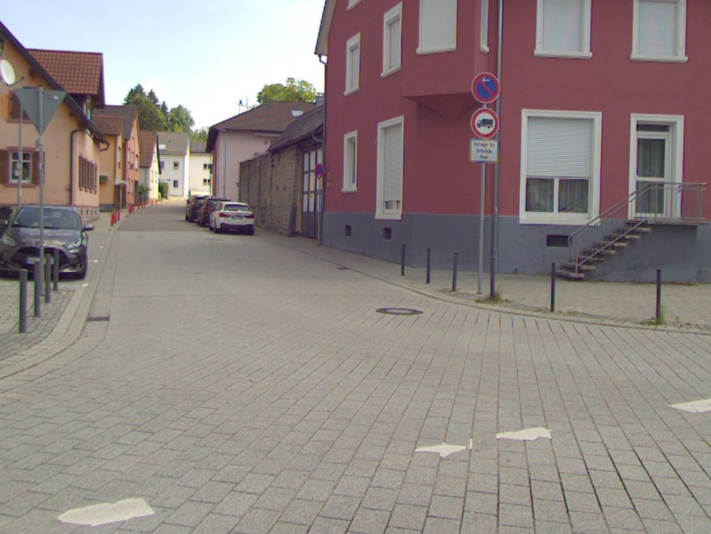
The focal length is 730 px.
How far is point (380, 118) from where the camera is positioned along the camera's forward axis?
2207 cm

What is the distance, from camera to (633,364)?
784cm

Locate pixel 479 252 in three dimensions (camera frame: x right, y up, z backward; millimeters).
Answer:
(3165, 365, -18983)

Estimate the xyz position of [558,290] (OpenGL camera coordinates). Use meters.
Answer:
(3.99, -0.43, -14.72)

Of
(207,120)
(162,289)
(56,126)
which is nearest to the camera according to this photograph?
(162,289)

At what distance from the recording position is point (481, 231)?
18.9 m

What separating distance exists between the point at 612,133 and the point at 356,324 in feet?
39.5

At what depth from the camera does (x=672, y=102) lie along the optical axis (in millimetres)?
19284

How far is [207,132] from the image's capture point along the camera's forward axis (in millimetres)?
67716

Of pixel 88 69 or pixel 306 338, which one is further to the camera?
pixel 88 69

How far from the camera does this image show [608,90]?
1905cm

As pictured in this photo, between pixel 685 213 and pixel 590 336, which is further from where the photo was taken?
pixel 685 213

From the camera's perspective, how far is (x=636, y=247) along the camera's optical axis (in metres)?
18.3

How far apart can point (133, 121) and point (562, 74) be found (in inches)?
2630

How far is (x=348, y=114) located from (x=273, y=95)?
4286 centimetres

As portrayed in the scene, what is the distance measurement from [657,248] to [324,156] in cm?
1317

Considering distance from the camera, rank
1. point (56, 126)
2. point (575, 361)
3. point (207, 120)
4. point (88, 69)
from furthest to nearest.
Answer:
point (207, 120) > point (88, 69) > point (56, 126) > point (575, 361)

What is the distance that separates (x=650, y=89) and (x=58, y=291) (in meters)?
15.3

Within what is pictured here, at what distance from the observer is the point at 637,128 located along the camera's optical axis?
1949 cm

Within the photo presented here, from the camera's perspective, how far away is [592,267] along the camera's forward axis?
59.9ft

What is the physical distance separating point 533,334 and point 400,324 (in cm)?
174

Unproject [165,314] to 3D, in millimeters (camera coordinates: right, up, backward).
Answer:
(-2723, -659, -10405)

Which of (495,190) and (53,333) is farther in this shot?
(495,190)
